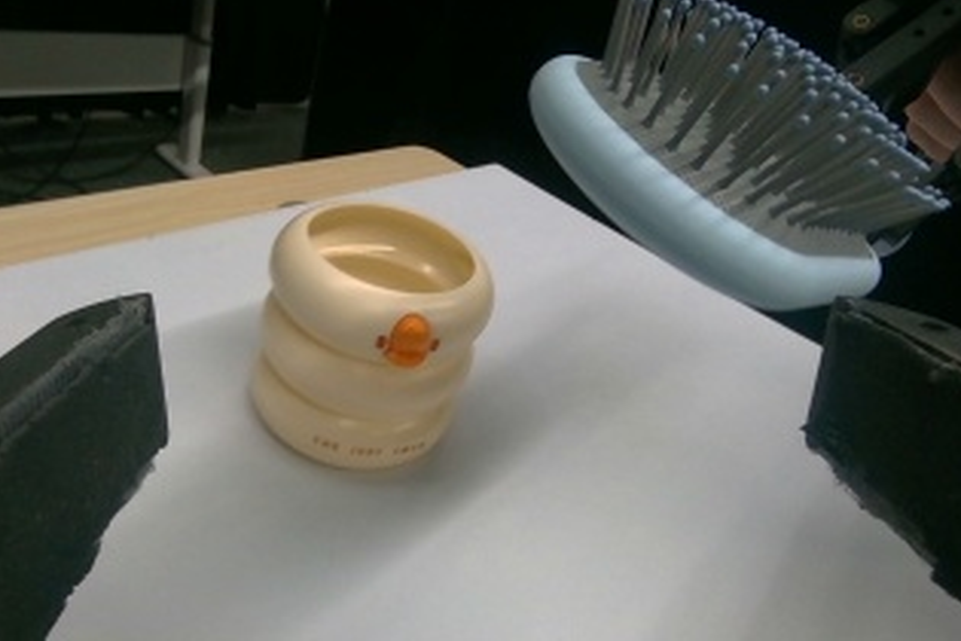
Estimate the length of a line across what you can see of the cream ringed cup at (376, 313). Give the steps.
Real size ≈ 12.8 cm
Edge pixels: (351, 469), (394, 207)
Size in pixels = √((394 - 351)² + (469 - 207)²) = 266 px
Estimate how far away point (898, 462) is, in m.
0.075
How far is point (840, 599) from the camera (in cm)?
32.8
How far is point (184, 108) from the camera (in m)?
1.792
